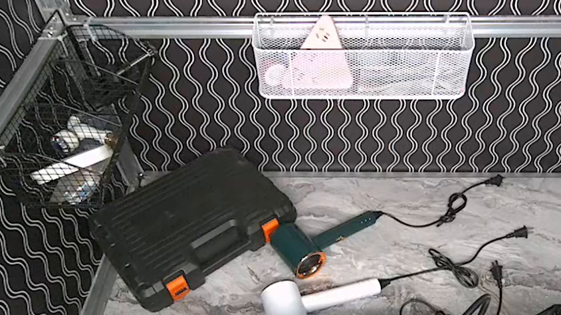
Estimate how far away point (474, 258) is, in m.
1.059
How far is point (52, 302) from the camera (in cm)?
93.2
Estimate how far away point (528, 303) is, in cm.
100.7
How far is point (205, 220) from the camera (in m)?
1.043
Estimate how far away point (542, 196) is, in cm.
119.8
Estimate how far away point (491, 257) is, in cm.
107.4
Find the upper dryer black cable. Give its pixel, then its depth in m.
(461, 270), 1.037 m
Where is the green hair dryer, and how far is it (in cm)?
(305, 253), 99.3 cm
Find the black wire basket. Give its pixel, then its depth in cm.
(56, 139), 85.4 cm
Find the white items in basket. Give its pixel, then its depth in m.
(84, 152), 0.775 m
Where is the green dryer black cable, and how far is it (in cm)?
(457, 201), 117.4 cm
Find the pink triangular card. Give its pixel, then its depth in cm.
(321, 62), 87.4 cm
